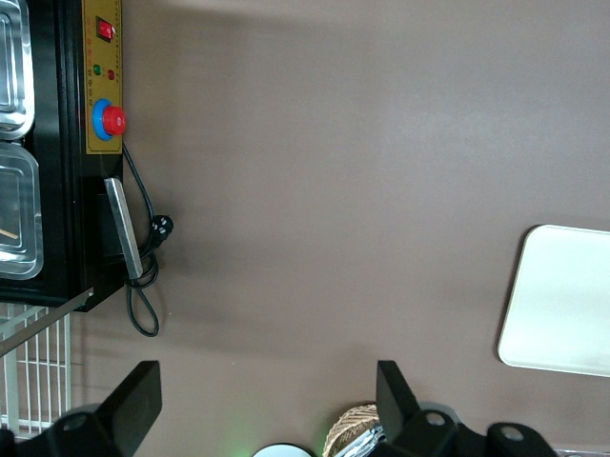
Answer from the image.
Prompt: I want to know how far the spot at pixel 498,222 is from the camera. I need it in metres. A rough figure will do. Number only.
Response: 0.60

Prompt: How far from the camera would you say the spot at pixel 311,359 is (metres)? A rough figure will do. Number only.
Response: 0.66

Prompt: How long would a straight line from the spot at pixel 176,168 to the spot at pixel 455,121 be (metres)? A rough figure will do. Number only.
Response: 0.44

